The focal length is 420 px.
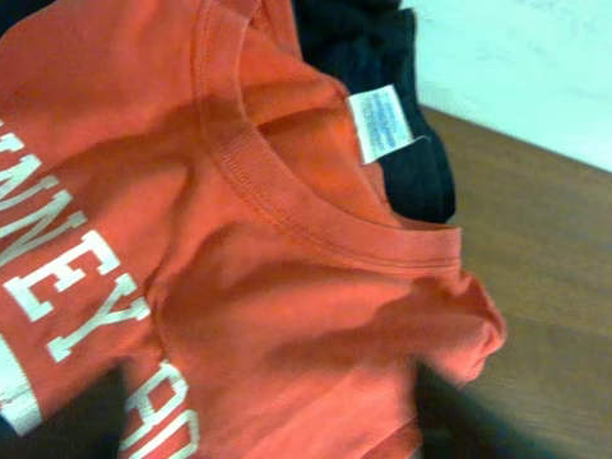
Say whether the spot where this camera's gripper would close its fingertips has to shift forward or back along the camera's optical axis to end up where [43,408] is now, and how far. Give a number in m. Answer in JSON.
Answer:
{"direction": "back", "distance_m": 0.029}

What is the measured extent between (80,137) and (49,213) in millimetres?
39

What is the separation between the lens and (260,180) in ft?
0.634

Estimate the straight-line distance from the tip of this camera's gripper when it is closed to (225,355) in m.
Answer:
0.092

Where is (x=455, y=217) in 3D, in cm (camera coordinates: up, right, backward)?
(1.0, 11.8, -33.9)

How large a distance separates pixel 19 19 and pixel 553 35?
294 millimetres

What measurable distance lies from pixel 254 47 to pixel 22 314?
157 millimetres

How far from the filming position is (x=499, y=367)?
0.330m

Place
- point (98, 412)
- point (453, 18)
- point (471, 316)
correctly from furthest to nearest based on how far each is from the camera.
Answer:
point (453, 18), point (471, 316), point (98, 412)

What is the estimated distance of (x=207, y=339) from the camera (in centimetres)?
17.8

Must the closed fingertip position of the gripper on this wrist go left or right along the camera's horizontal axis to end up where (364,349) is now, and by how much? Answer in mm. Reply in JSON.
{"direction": "right", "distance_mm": 36}

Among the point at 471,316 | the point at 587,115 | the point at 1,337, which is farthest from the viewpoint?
the point at 587,115

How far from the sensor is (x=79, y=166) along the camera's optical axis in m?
0.182

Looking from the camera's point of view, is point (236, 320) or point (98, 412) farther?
point (236, 320)

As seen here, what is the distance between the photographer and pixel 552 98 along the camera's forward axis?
1.028 ft

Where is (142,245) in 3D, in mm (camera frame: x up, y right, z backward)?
(-7, -74, -180)

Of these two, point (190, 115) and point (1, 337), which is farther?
point (190, 115)

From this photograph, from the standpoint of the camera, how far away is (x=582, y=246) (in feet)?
1.234

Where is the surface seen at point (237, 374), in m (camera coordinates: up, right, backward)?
(-0.064, -0.030, -0.181)

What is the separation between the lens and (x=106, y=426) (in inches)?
3.50

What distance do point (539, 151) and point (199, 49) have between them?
1.039ft

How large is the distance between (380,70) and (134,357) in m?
0.200

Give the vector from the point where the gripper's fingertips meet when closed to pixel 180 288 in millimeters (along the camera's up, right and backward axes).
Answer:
(7, -48, -87)

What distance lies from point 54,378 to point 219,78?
0.490 feet

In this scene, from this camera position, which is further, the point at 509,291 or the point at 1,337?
the point at 509,291

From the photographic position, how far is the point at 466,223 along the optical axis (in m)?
0.341

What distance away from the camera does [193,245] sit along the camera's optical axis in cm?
18.7
